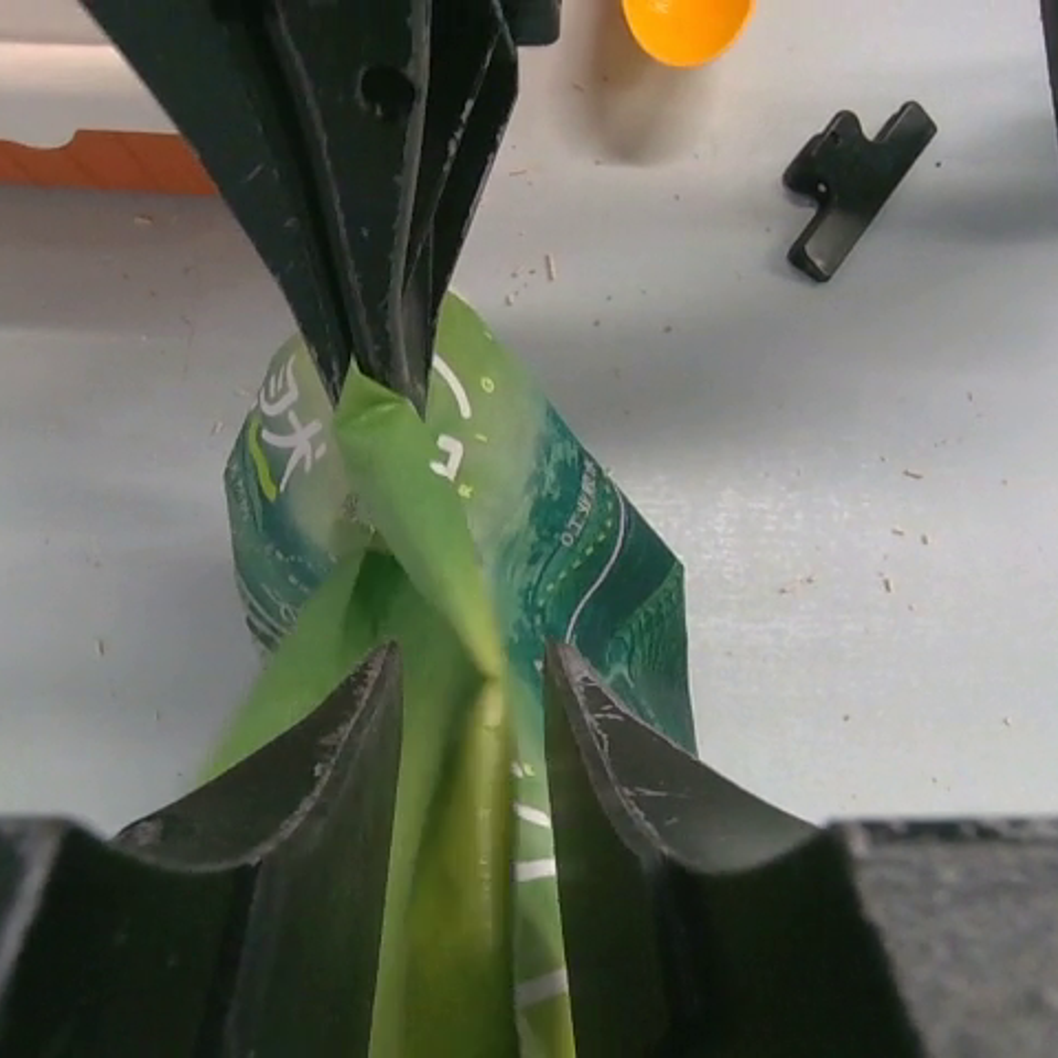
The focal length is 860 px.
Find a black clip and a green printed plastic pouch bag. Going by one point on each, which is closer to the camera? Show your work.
Black clip: at (849, 170), depth ≈ 38.3 cm
Green printed plastic pouch bag: at (461, 534), depth ≈ 18.4 cm
Comparison: 18.4 < 38.3
Closer to the camera: green printed plastic pouch bag
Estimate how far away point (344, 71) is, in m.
0.129
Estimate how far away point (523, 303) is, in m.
0.382
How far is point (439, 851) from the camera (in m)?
0.176
